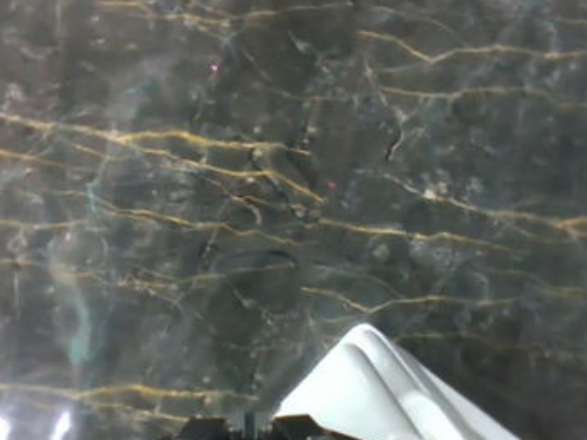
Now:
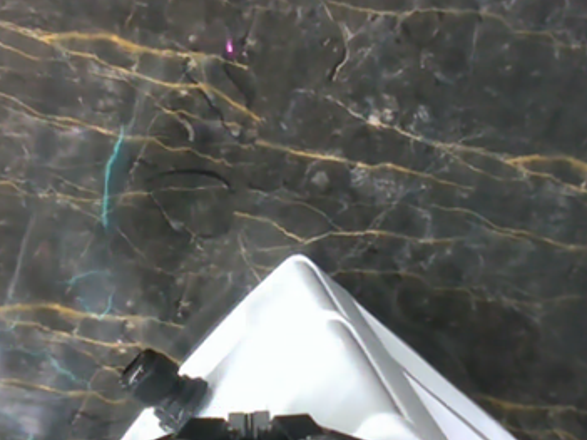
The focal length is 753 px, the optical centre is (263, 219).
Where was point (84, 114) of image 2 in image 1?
[158, 206]
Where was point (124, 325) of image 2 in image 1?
[202, 400]
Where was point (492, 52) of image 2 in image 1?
[537, 125]
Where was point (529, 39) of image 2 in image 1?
[571, 111]
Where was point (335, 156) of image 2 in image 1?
[394, 229]
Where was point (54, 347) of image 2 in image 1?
[137, 425]
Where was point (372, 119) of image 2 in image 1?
[427, 193]
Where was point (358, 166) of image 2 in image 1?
[417, 237]
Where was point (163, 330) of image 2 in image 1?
[238, 402]
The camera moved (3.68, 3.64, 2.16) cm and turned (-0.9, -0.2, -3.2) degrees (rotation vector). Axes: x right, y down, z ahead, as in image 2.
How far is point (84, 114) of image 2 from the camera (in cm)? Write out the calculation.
Match in image 1: (158, 206)
Lens distortion: small
Corrected for the turn = (158, 206) rotated by (0.9, 0.2, 3.2) degrees = (162, 188)
Parallax in x = 162 − 84 = 78 px
Pixels from centre = 162 − 263 = -101 px
Depth = (focal length × move right − pixels from centre × move ahead) ÷ parallax = (753 × 3.68 − (-101) × 2.16) ÷ 78 = (2771.04 − (-218.16)) ÷ 78 = 2989.2 ÷ 78 = 38.3 cm
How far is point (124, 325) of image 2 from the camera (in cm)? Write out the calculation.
Match in image 1: (202, 400)
Lens distortion: small
Corrected for the turn = (202, 400) rotated by (0.9, 0.2, 3.2) degrees = (195, 384)
Parallax in x = 195 − 124 = 71 px
Pixels from centre = 195 − 263 = -68 px
Depth = (focal length × move right − pixels from centre × move ahead) ÷ parallax = (753 × 3.68 − (-68) × 2.16) ÷ 71 = (2771.04 − (-146.88)) ÷ 71 = 2917.92 ÷ 71 = 41.1 cm
